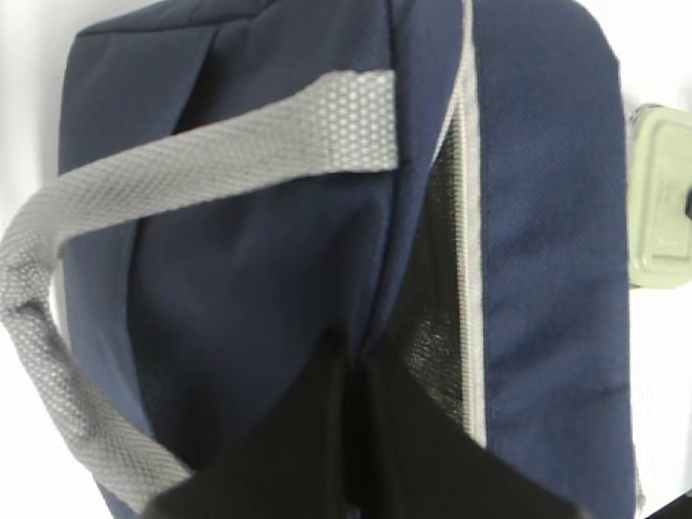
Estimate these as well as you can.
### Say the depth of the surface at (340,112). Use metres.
0.099

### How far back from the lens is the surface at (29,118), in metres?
0.278

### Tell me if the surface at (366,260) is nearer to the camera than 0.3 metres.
yes

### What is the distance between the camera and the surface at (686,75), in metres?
0.535

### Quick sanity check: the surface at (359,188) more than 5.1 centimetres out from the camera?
yes

